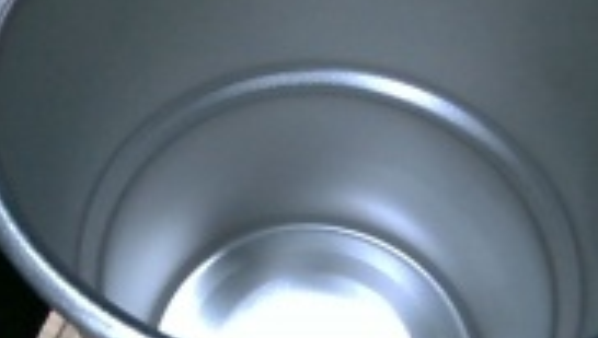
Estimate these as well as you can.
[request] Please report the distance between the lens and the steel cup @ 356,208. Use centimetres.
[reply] About 12.7 centimetres.
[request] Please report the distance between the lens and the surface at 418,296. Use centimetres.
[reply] About 12.3 centimetres.
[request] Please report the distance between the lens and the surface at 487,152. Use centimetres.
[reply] About 10.6 centimetres.
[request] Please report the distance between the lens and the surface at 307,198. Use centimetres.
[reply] About 12.7 centimetres.
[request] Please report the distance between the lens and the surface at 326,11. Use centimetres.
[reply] About 10.2 centimetres.
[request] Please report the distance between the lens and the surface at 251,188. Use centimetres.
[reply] About 12.3 centimetres.
